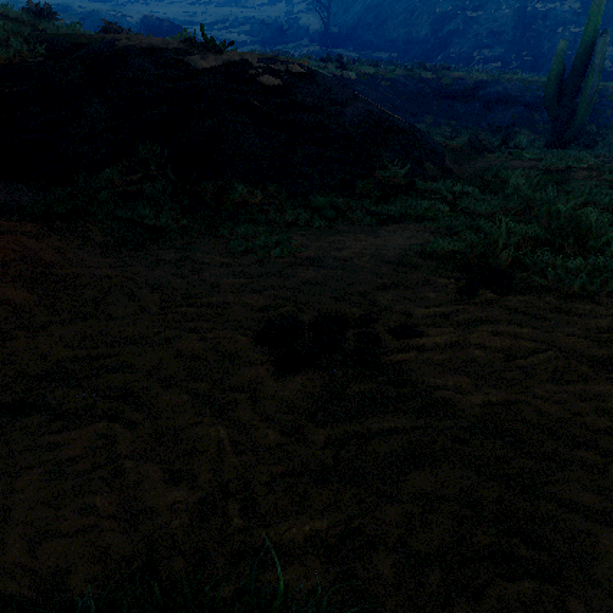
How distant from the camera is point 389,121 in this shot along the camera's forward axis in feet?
30.1

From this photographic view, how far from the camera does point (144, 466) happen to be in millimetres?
1415

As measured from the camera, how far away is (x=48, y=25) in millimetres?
10586

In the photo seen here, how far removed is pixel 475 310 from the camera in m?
2.83

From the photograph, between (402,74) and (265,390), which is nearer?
(265,390)

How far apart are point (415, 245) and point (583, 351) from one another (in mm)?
2367

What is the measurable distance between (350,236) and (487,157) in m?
7.44

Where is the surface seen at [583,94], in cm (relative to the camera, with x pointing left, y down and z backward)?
(-814, -616, -1466)

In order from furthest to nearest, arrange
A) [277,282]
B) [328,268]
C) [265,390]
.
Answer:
[328,268] → [277,282] → [265,390]

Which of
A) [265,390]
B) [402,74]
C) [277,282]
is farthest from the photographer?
[402,74]

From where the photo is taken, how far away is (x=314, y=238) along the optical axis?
493 centimetres

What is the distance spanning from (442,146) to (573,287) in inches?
341

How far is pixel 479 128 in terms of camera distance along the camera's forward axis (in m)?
20.6

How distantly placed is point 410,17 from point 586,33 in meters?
41.5

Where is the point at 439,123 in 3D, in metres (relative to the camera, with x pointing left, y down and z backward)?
(-5.49, -7.51, -20.32)

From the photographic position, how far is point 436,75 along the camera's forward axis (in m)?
23.3

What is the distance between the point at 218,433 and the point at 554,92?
17036 millimetres

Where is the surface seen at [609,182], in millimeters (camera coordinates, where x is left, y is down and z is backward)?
(-4975, -1995, -8070)

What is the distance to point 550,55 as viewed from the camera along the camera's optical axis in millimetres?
40451

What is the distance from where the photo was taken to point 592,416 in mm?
1710

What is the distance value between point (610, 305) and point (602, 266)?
0.58m
